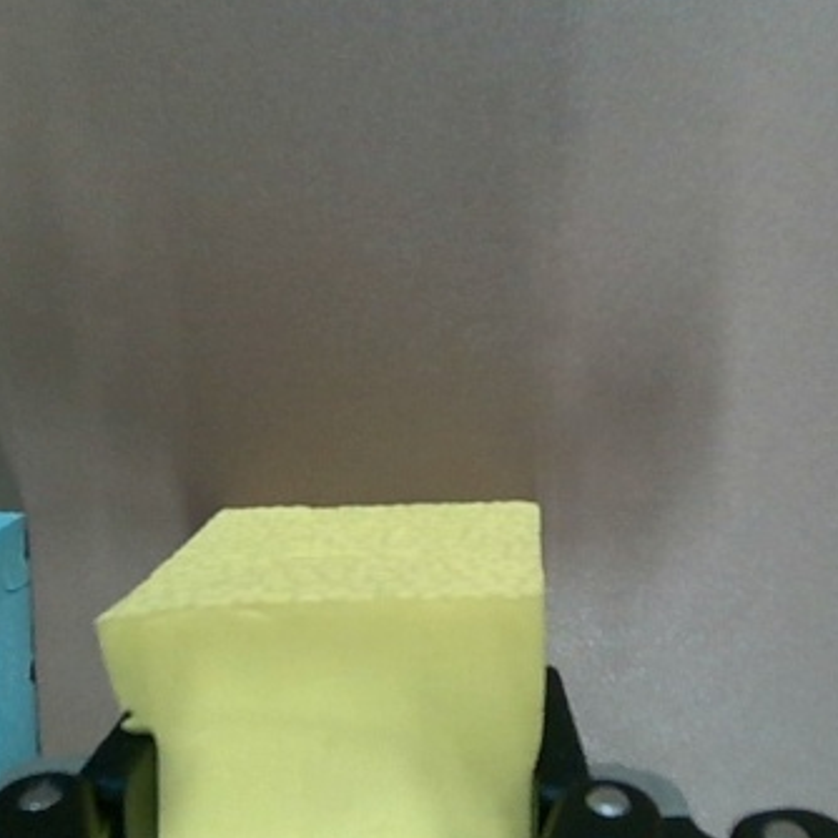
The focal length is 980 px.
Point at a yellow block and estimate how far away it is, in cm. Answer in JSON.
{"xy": [329, 668], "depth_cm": 12.2}
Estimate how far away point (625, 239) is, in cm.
17.2
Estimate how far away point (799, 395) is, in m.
0.173
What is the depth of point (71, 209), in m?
0.180
